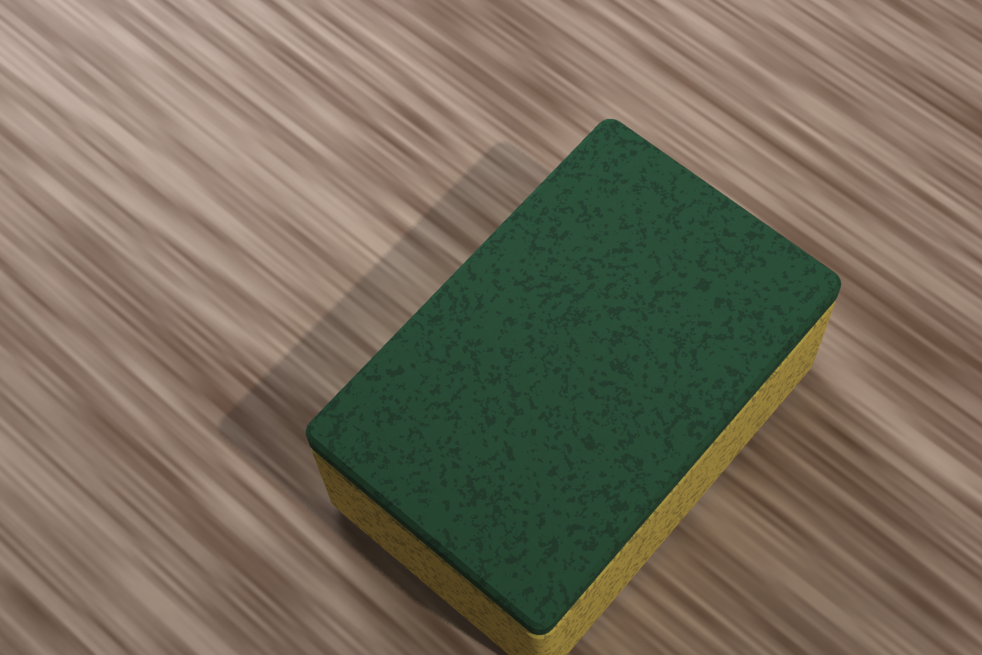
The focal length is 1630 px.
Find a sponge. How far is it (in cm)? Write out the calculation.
Pixel: (573, 390)
Edge pixels: (410, 570), (728, 198)
Size in the image = √((728 - 410)² + (570 - 198)²) = 489 px
Real size ≈ 9.8 cm
Depth = focal length × real size / size in the image = 1630 × 9.8 / 489 = 32.7 cm
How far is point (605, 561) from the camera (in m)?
0.30
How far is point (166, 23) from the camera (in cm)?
39.9
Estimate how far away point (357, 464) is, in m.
0.31
